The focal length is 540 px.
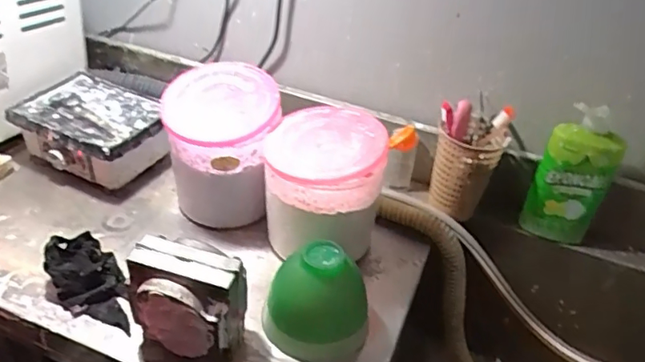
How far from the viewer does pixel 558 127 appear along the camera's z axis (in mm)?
735

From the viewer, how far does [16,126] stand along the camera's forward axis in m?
0.809

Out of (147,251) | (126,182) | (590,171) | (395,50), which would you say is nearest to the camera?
(147,251)

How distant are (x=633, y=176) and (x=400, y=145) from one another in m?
0.393

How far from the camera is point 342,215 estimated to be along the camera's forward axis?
0.660 meters

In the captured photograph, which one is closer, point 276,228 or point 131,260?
point 131,260

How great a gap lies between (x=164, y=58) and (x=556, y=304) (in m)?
0.777

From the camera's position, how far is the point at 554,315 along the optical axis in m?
0.881

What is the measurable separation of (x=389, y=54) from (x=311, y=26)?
19.6 centimetres

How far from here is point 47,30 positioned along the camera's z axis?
823 mm

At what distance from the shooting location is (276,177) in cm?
64.8

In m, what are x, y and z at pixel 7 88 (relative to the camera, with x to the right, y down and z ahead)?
(-0.467, -0.137, 0.803)

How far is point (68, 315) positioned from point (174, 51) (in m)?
0.541

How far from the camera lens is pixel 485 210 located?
2.813 ft

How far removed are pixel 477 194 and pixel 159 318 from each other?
0.479m

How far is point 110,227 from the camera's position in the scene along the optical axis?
75.1cm

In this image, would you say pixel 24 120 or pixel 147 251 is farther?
pixel 24 120

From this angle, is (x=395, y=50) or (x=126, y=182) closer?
(x=395, y=50)

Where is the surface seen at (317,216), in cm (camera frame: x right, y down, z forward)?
(-0.6, 4.4, 66.4)

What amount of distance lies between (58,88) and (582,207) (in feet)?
2.632

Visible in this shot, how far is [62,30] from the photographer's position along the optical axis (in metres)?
0.852

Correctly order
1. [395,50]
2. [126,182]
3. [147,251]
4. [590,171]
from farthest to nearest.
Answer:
[126,182] → [590,171] → [395,50] → [147,251]

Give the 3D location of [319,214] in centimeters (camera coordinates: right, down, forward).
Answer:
(-0.4, 4.1, 66.1)
